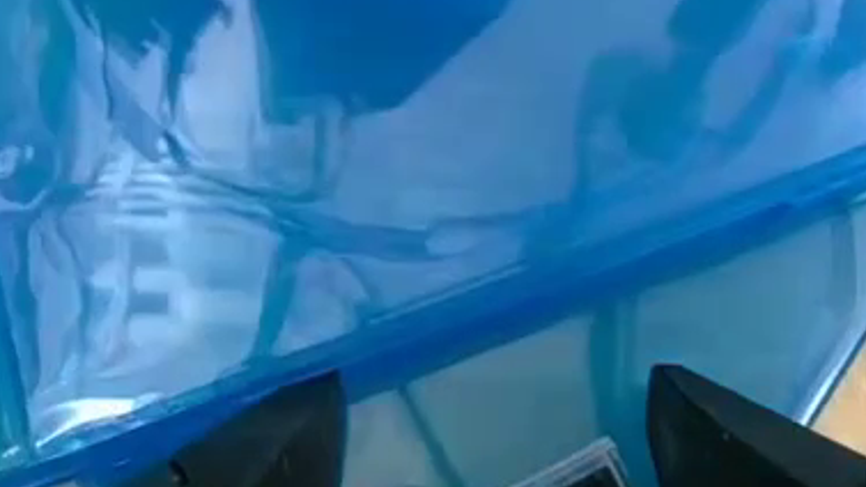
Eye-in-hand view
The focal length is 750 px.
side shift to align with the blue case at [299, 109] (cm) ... left 3.3
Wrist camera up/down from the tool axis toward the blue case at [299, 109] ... up
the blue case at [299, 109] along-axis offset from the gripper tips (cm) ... 3.6
